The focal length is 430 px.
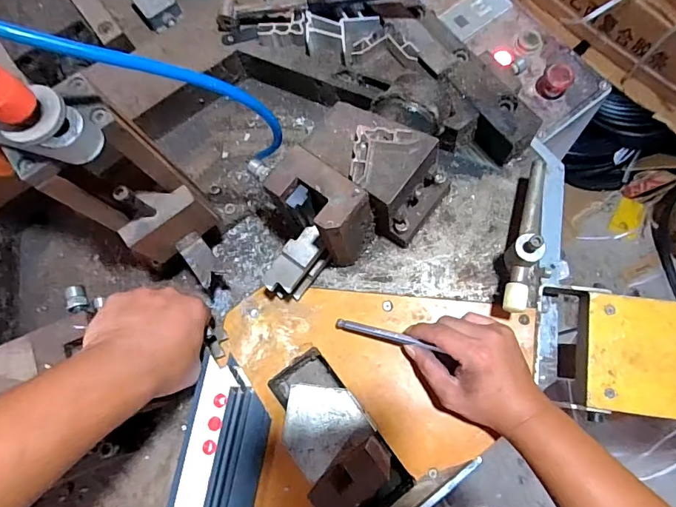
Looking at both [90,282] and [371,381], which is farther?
[90,282]

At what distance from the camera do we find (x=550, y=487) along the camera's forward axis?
333 millimetres

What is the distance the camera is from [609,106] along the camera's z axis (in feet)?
4.160

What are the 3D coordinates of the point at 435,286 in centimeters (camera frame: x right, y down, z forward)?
(11.0, 3.8, 46.9)

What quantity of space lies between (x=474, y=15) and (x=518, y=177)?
0.284 meters

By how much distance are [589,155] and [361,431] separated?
4.493 ft

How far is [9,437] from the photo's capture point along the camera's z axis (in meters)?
0.252

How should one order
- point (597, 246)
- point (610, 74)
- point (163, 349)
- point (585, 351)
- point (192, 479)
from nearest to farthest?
point (163, 349)
point (192, 479)
point (585, 351)
point (610, 74)
point (597, 246)

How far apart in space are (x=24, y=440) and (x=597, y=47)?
5.016ft

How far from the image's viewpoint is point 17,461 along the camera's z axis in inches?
9.66

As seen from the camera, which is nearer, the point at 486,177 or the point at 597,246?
the point at 486,177

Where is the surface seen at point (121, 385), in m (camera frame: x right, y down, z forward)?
(-0.146, 0.092, 0.308)

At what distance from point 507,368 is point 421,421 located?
0.371 ft

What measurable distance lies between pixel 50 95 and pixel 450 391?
1.214 ft

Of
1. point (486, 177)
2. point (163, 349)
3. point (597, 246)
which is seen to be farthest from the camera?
point (597, 246)

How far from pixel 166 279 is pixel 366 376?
0.253m

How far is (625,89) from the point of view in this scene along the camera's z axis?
1.264 m

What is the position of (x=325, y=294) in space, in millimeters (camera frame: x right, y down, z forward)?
(-11, 46, 480)

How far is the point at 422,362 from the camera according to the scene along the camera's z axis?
16.21 inches

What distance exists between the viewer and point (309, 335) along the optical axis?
18.46 inches

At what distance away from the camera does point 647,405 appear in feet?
1.299

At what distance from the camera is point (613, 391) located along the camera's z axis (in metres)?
0.407

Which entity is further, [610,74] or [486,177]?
[610,74]
